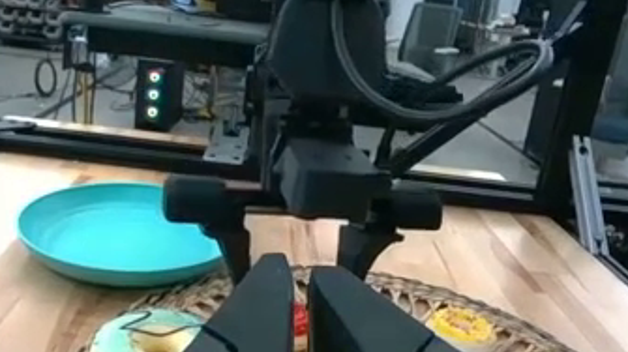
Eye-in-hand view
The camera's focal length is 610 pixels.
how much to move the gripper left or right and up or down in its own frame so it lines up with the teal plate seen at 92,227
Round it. Shift 13 cm left and 14 cm down.
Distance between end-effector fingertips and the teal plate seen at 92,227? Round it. Estimated at 39 cm.
